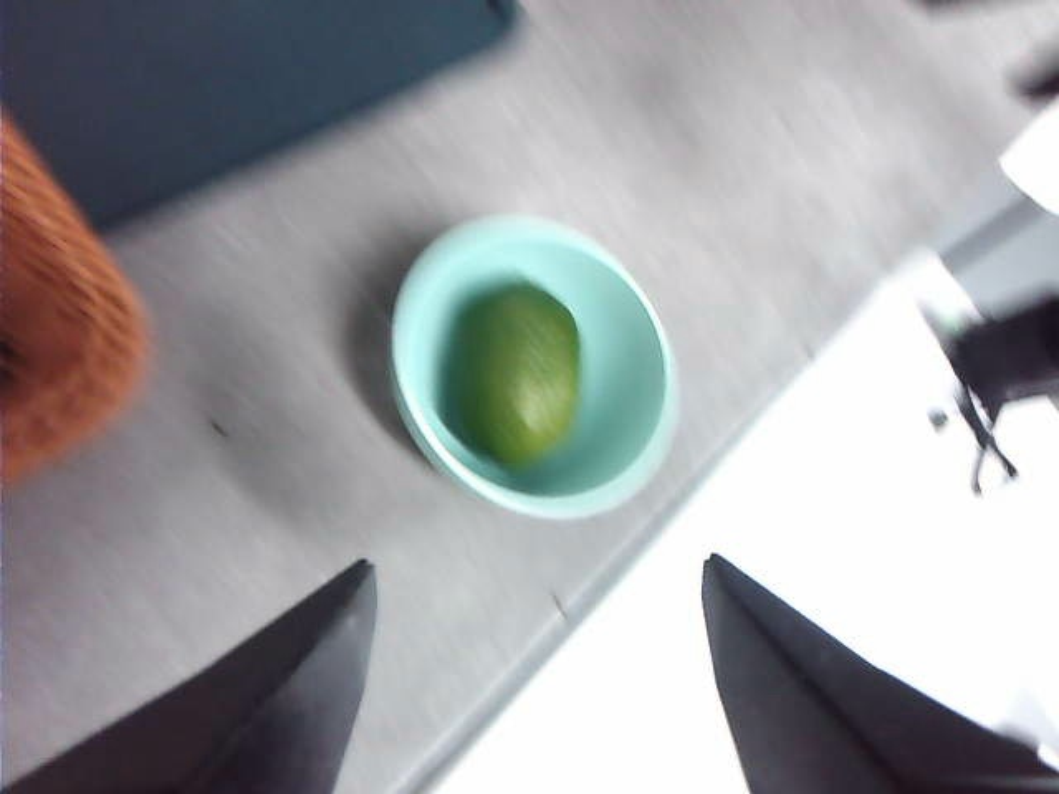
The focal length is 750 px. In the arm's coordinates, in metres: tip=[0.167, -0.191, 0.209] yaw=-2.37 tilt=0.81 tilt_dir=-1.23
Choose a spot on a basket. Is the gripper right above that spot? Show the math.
Basket: pixel (71, 326)
Going straight down, the gripper lands at: (343, 640)
Error right in the picture ≈ -0.100 m
Error up in the picture ≈ 0.088 m
Picture right, in the arm's axes = (cos(yaw), sin(yaw)) = (cos(-2.37), sin(-2.37)) = (-0.717, -0.697)
Picture up, in the arm's axes = (-sin(yaw), cos(yaw)) = (0.697, -0.717)
Move = error right · picture right + error up · picture up = -0.100 · (-0.717, -0.697) + 0.088 · (0.697, -0.717) = (0.133, 0.007) m
New position = tip + move = (0.167, -0.191) + (0.133, 0.007) = (0.300, -0.184) m
Length of the move = √(0.133² + 0.007²) = 0.133 m
Lined up (within 0.02 m)? 0.133 ≥ 0.02, so no
